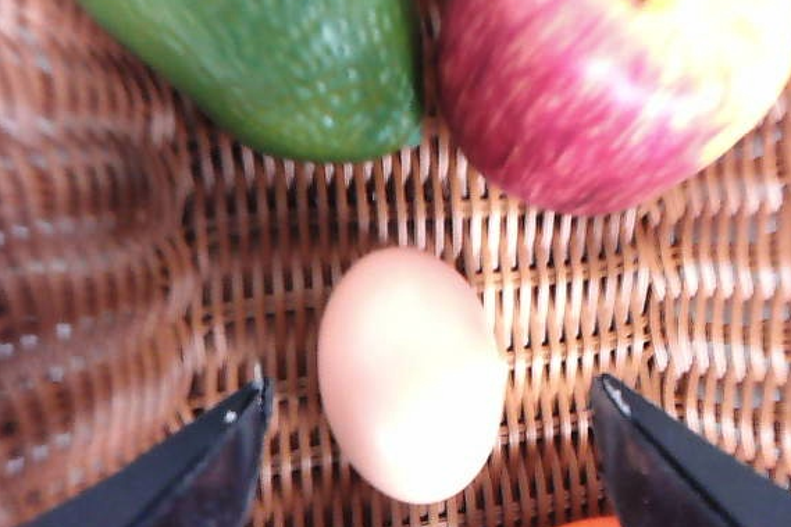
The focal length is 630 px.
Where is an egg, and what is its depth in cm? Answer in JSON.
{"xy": [409, 374], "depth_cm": 13.8}
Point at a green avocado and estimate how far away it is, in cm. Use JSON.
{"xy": [252, 31], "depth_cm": 11.6}
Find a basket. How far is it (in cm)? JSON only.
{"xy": [100, 259], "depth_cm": 13.6}
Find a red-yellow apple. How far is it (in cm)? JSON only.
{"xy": [615, 50], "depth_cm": 10.9}
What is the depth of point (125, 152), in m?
0.146
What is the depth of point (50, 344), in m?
0.123
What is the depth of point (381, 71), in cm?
13.0
